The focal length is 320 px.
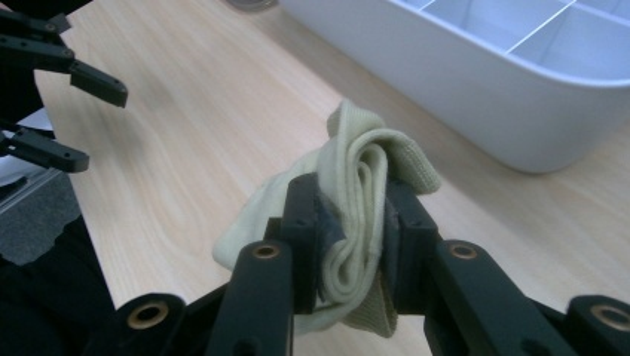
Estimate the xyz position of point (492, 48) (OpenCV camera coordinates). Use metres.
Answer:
(0.078, -0.057, 0.140)

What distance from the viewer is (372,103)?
9.61 inches

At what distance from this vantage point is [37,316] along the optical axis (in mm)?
306

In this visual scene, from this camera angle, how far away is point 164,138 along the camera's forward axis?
27.4 cm

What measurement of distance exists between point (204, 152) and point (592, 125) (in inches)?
9.43

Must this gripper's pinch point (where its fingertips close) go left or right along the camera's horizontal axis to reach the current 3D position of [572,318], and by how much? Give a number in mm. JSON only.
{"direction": "right", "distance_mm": 36}

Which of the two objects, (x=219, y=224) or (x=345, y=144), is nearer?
(x=345, y=144)

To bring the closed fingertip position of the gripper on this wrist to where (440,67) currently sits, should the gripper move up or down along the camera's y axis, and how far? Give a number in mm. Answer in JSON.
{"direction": "up", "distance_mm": 67}

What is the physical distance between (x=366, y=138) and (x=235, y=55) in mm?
257

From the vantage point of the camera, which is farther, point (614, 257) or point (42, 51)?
point (42, 51)

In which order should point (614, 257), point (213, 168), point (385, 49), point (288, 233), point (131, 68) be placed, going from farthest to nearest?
point (131, 68) > point (213, 168) > point (385, 49) > point (614, 257) > point (288, 233)

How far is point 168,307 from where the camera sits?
0.187 feet

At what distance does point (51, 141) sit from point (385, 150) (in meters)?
0.227

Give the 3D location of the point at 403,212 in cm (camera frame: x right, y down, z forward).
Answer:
(2.2, 0.8, 7.8)

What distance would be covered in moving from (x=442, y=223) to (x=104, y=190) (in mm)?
256

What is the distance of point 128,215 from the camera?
0.800 ft

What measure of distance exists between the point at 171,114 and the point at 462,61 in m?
0.237

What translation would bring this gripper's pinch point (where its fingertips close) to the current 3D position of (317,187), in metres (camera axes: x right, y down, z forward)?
(-0.008, -0.004, -0.020)

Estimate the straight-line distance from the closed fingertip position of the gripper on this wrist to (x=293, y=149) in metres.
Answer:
0.133

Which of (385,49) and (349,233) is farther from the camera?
(385,49)

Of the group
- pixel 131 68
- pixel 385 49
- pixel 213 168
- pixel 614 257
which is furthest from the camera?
pixel 131 68

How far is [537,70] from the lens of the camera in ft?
0.421

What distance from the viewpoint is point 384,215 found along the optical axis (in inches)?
3.38

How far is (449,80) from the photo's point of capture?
6.98 inches

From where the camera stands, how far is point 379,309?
3.37 inches

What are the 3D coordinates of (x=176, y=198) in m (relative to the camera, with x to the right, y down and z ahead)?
(-0.104, 0.015, 0.242)

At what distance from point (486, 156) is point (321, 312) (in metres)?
0.170
